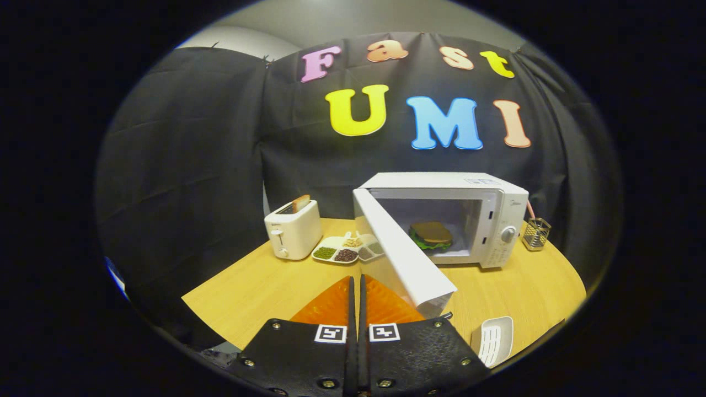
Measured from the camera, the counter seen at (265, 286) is 38 cm away.
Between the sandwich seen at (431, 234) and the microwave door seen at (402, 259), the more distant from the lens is the sandwich.
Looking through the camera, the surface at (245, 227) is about 78 cm away.
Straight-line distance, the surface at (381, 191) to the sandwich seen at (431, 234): 21 cm.
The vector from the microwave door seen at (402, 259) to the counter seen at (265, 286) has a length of 41 cm.
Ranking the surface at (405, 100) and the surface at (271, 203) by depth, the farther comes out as the surface at (271, 203).
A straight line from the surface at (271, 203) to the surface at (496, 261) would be 107 cm long.
